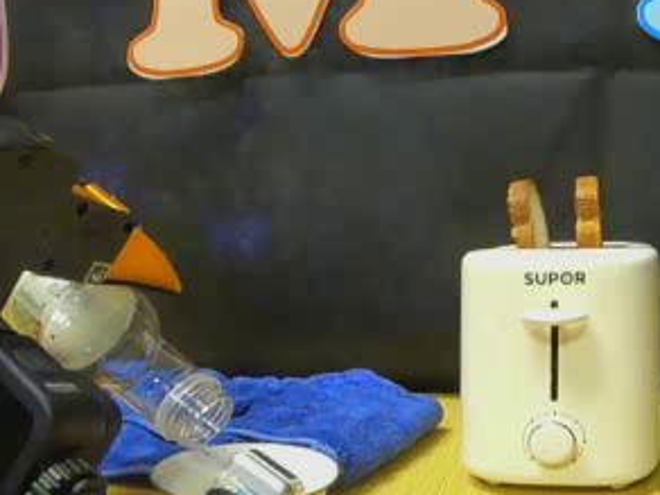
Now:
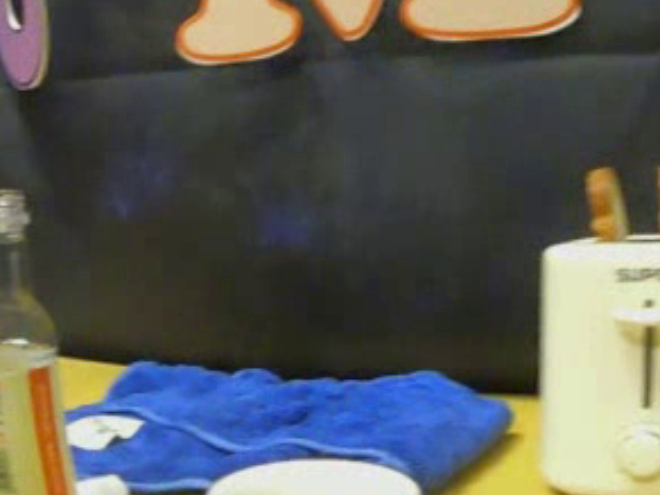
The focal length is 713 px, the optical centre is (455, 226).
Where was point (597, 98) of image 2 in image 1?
[524, 112]
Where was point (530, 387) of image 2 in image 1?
[453, 383]
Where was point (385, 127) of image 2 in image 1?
[323, 140]
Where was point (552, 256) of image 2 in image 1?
[470, 261]
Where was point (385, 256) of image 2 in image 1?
[322, 261]
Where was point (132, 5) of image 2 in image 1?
[86, 20]
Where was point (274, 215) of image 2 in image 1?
[219, 222]
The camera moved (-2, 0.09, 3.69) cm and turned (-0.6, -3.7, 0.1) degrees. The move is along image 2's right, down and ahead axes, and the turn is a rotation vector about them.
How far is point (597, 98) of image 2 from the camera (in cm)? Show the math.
In image 1: (524, 112)
Lens distortion: too large to triangulate
Depth ≈ 59.7 cm
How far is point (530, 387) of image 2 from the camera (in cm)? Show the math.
In image 1: (453, 383)
Lens distortion: too large to triangulate
Depth ≈ 66.1 cm
